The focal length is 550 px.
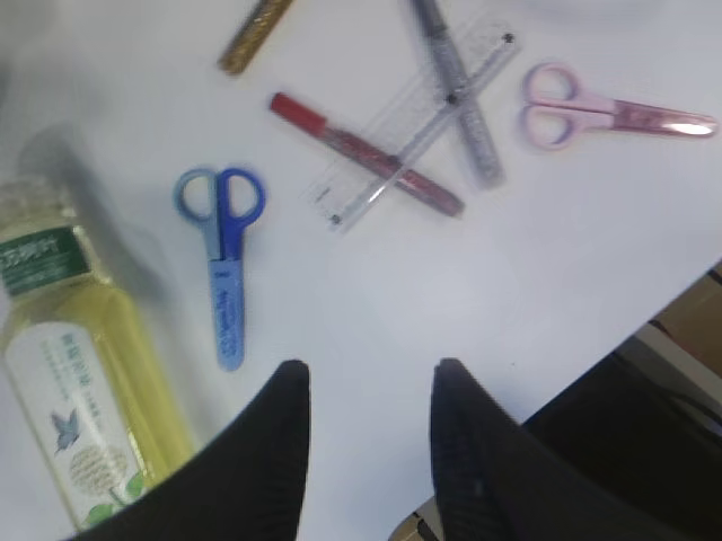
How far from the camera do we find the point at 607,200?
0.351 meters

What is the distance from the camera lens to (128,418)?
28.6cm

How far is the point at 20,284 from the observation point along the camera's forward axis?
284 mm

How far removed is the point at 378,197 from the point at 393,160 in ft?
0.081

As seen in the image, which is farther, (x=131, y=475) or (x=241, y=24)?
(x=241, y=24)

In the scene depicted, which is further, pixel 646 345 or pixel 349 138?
pixel 646 345

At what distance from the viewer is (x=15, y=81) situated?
0.327 metres

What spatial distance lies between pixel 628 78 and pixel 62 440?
380 millimetres

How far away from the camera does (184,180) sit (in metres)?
0.334

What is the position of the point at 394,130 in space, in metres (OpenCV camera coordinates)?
(0.020, -0.075, 0.338)

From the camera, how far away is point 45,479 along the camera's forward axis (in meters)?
0.341

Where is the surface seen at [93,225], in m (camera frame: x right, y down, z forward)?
(-0.161, -0.016, 0.334)

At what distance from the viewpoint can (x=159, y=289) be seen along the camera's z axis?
1.110 ft

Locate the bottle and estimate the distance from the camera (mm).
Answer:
[68, 373], 276 mm

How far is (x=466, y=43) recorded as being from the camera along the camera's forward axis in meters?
0.337

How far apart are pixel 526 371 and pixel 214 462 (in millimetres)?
306

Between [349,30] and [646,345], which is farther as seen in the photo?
[646,345]

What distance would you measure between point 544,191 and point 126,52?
0.265 m
